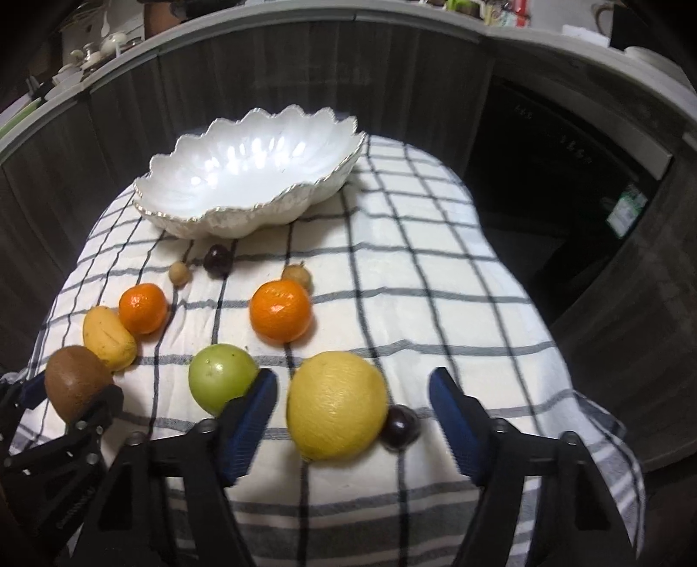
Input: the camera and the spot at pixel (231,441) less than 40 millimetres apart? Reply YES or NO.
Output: NO
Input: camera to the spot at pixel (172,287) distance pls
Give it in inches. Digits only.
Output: 8.6
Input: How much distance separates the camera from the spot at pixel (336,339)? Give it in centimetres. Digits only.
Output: 19.9
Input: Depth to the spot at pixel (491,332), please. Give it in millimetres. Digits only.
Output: 206
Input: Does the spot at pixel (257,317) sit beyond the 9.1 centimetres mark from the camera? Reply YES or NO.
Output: YES
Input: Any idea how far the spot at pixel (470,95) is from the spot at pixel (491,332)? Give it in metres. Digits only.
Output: 0.794
